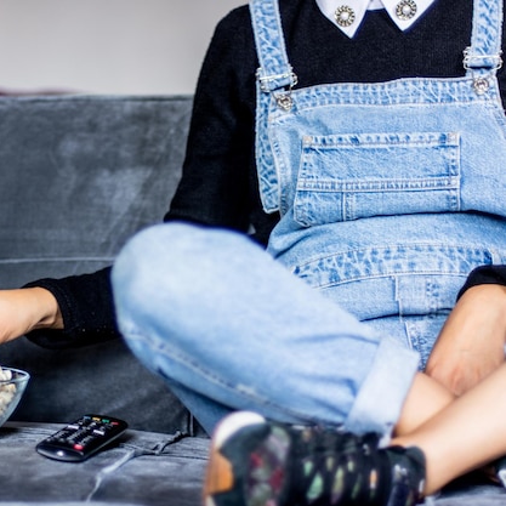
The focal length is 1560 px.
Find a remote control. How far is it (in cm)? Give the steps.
Location: (81, 438)
Endpoints: (39, 453), (125, 422)
Span in the image = sqrt((125 - 39)^2 + (453 - 422)^2) = 91 px
True span: about 10.5 cm
Distance = focal length * true span / span in the image = 1560 * 10.5 / 91 = 180.0 cm
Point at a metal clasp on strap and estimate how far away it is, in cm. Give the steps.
Location: (482, 66)
Endpoints: (479, 55), (484, 92)
Span in the image = sqrt((484 - 479)^2 + (92 - 55)^2) = 37 px
True span: about 4.7 cm
Distance = focal length * true span / span in the image = 1560 * 4.7 / 37 = 198.2 cm
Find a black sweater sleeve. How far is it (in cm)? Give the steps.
Location: (198, 187)
Endpoints: (67, 347), (249, 17)
Span in the image = sqrt((249 - 67)^2 + (347 - 17)^2) = 377 px
True span: about 50.7 cm
Distance = focal length * true span / span in the image = 1560 * 50.7 / 377 = 209.8 cm
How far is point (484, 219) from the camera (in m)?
1.887
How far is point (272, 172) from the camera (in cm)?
200.5
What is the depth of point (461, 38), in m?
1.942
